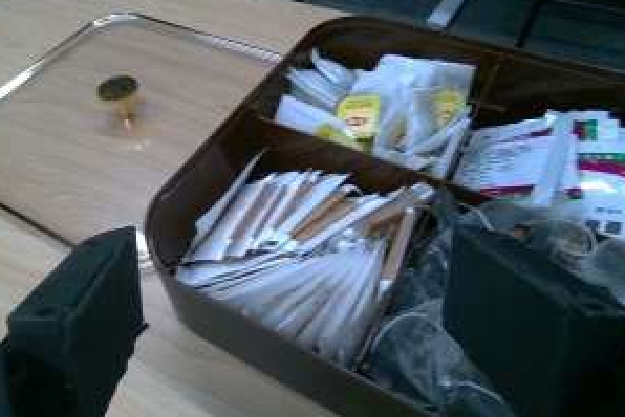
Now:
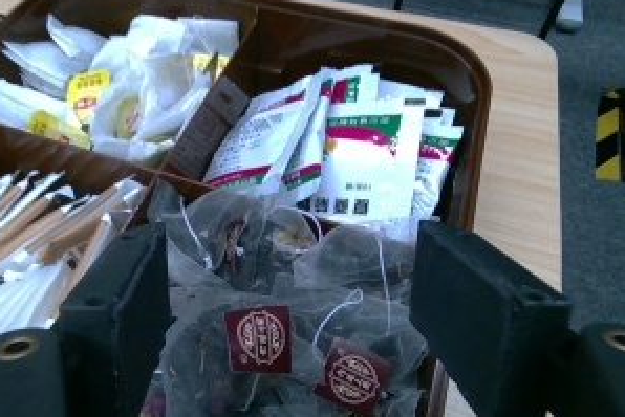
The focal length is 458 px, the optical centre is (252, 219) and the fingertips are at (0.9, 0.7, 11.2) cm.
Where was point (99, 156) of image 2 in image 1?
[388, 164]
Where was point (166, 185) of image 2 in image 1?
[447, 191]
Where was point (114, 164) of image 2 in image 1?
[401, 171]
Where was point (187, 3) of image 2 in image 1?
[427, 47]
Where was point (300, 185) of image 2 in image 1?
[565, 203]
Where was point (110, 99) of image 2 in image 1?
[389, 120]
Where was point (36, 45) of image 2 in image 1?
[307, 72]
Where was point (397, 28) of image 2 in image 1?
out of view
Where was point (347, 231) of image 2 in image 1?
[623, 243]
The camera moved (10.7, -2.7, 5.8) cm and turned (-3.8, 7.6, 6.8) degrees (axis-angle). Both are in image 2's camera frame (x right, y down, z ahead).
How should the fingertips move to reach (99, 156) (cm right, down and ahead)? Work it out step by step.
In image 1: (388, 164)
Lens distortion: small
Without the rotation = (388, 164) rotated by (3.8, -7.6, -6.8) degrees = (316, 123)
Parallax in x = 316 − 99 = 217 px
Pixels from centre = 316 − 252 = 64 px
Depth = (focal length × move right − pixels from centre × move ahead) ÷ parallax = (458 × 10.7 − 64 × 5.8) ÷ 217 = (4900.6 − 371.2) ÷ 217 = 4529.4 ÷ 217 = 20.9 cm
Right of the camera = (x − centre x) × depth ÷ focal length = (99 − 252) × 20.9 ÷ 458 = -7.0 cm
Down from the camera = (y − centre y) × depth ÷ focal length = (156 − 219) × 20.9 ÷ 458 = -2.9 cm
From the fingertips = (right, down, depth) − fingertips = (-7.0, -2.9, 20.9) − (0.9, 0.7, 11.2) = (-7.9, -3.6, 9.7) cm
Would the fingertips close on that exact spot? no
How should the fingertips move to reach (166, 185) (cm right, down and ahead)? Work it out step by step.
In image 1: (447, 191)
Lens distortion: small
Without the rotation = (447, 191) rotated by (3.8, -7.6, -6.8) degrees = (374, 144)
Parallax in x = 374 − 166 = 208 px
Pixels from centre = 374 − 252 = 122 px
Depth = (focal length × move right − pixels from centre × move ahead) ÷ parallax = (458 × 10.7 − 122 × 5.8) ÷ 208 = (4900.6 − 707.6) ÷ 208 = 4193 ÷ 208 = 20.2 cm
Right of the camera = (x − centre x) × depth ÷ focal length = (166 − 252) × 20.2 ÷ 458 = -3.8 cm
Down from the camera = (y − centre y) × depth ÷ focal length = (185 − 219) × 20.2 ÷ 458 = -1.5 cm
From the fingertips = (right, down, depth) − fingertips = (-3.8, -1.5, 20.2) − (0.9, 0.7, 11.2) = (-4.7, -2.2, 9.0) cm
Would the fingertips close on that exact spot? no
